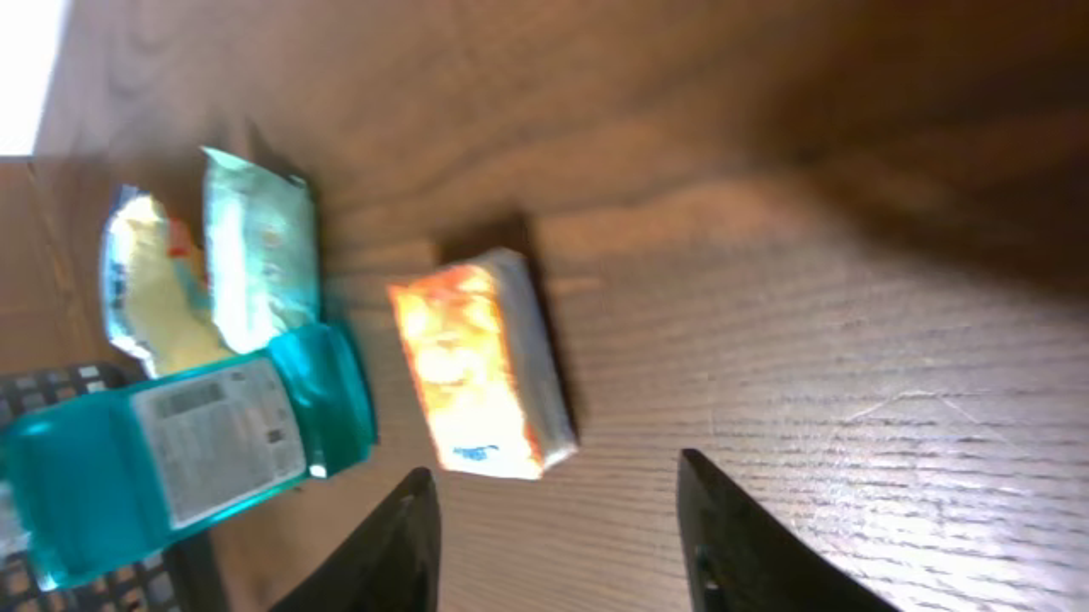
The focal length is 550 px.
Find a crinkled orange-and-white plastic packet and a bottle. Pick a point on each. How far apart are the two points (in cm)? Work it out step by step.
Crinkled orange-and-white plastic packet: pixel (473, 339), depth ≈ 17.9 cm
Bottle: pixel (148, 458), depth ≈ 21.6 cm
Gap across the image ≈ 14.2 cm
Depth gap = 21.6 - 17.9 = 3.7 cm
Total distance = √(gap across the image² + depth gap²) = √(14.2² + 3.7²) = 14.7 cm
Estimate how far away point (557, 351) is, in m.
0.191
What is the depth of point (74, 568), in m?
0.201
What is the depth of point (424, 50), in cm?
20.2
